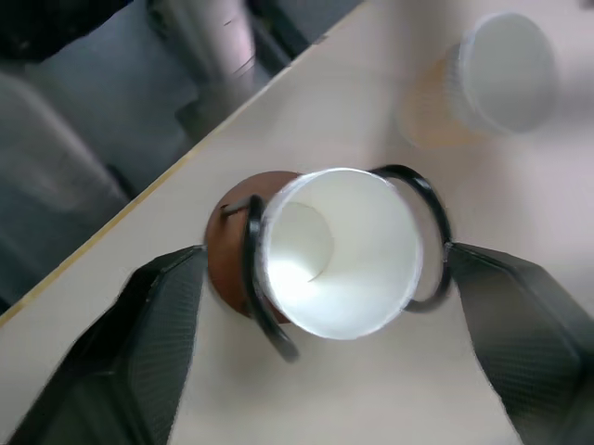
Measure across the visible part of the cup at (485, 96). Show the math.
True span ≈ 6.5 cm
Edges: (446, 55), (519, 132)
Span in the image = √((519 - 446)² + (132 - 55)²) = 106 px
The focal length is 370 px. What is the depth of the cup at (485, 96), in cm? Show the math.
Distance = focal length × true span / span in the image = 370 × 6.5 / 106 = 22.7 cm
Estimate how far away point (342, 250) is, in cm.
25.3
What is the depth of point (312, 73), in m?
0.283
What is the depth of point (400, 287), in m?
0.177
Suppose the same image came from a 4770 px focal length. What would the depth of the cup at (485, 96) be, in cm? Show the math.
Distance = focal length × true span / span in the image = 4770 × 6.5 / 106 = 292.5 cm
